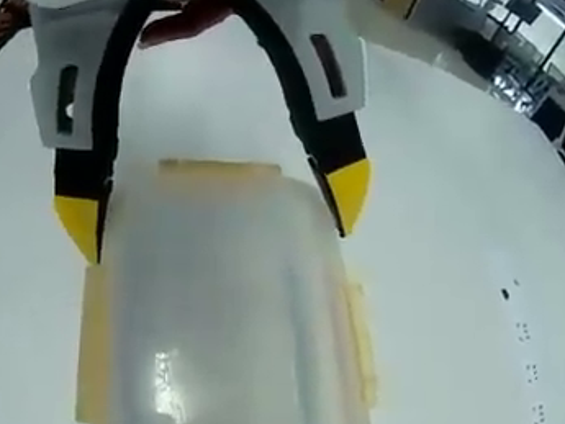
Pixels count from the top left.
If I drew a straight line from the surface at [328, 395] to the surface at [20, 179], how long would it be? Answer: 28.1 centimeters
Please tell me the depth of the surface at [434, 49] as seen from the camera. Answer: 336.9 centimeters
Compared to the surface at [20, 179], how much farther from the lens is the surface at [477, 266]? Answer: 8.1 centimeters
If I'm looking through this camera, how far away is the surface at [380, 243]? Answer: 27.7 centimeters
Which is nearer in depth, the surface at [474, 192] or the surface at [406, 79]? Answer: The surface at [474, 192]
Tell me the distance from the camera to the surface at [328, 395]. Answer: 17.3 centimeters
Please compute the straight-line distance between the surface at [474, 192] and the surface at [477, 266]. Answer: 11.7 centimeters
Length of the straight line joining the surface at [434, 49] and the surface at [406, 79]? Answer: 365.5 centimeters
